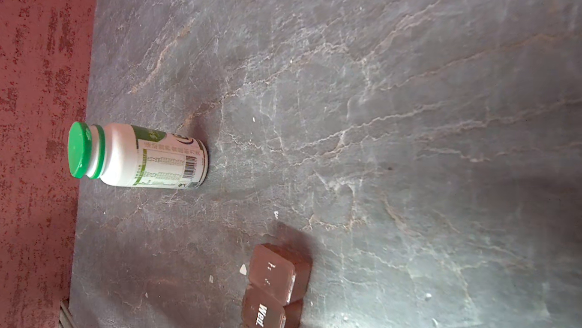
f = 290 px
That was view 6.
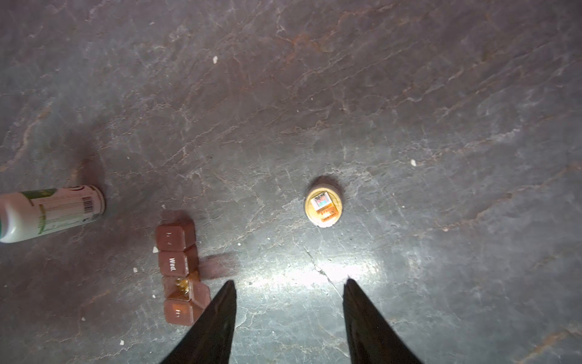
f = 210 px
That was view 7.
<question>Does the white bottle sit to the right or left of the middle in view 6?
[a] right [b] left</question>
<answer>b</answer>
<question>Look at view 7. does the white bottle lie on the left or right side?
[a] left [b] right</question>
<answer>a</answer>
